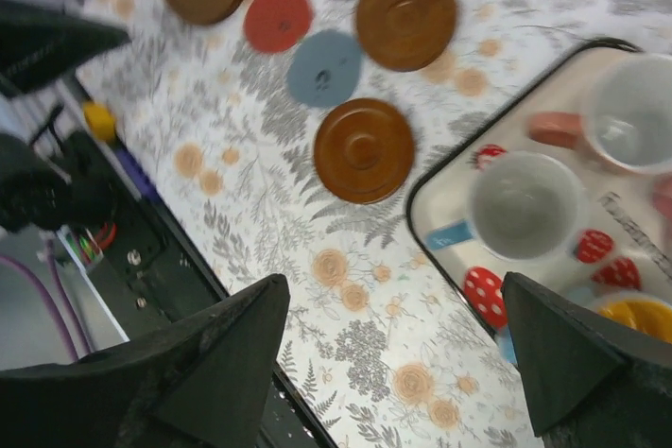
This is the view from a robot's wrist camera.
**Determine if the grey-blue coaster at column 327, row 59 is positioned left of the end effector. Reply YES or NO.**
YES

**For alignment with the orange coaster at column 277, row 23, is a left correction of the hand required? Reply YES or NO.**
YES

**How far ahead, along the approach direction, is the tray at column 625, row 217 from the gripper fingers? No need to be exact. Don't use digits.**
seven inches

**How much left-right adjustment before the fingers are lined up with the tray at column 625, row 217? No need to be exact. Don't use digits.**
right: eight inches

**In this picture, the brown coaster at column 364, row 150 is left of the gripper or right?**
left

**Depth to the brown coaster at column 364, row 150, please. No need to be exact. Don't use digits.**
seventeen inches

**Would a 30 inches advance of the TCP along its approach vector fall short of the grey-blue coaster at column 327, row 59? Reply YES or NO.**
NO

